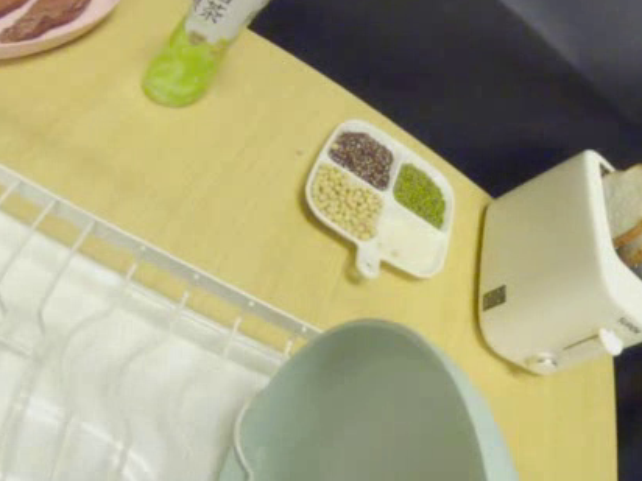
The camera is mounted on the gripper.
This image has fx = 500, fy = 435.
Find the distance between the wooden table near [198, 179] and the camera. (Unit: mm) 449
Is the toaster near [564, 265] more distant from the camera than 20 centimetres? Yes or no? yes
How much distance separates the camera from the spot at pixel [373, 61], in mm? 610
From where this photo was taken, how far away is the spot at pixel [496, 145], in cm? 66.2
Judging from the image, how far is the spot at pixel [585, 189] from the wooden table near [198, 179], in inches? 15.0
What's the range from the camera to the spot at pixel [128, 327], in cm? 33.8
